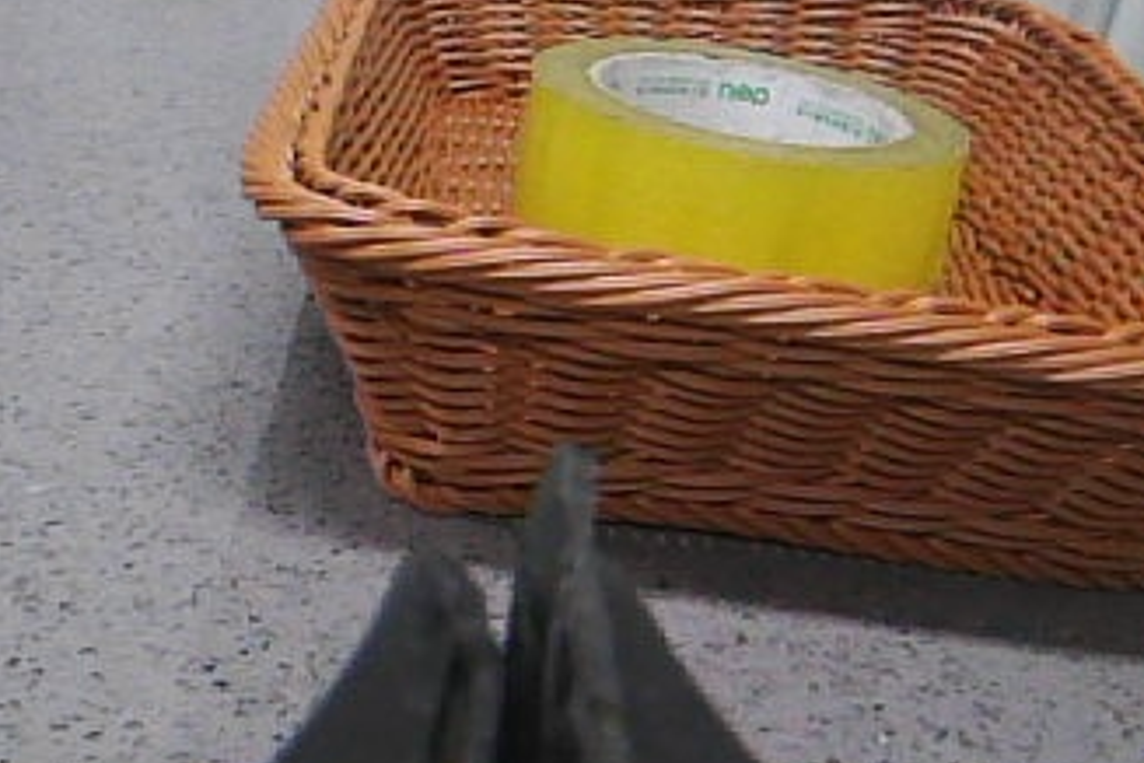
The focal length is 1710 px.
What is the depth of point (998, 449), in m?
0.318
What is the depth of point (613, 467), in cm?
32.7
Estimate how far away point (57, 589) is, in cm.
29.4
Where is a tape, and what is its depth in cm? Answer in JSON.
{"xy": [722, 155], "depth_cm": 38.3}
